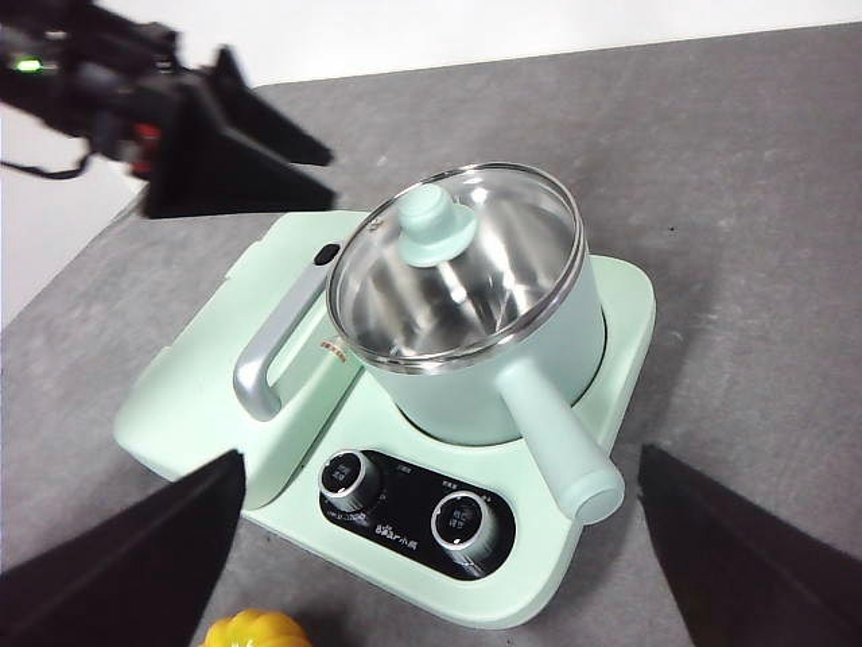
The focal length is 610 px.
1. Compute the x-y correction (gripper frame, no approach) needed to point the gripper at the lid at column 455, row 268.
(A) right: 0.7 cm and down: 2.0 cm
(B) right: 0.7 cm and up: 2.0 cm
A
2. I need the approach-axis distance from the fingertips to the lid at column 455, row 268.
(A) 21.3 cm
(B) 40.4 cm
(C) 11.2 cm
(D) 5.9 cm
A
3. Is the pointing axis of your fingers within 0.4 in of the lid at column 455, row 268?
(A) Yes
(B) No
B
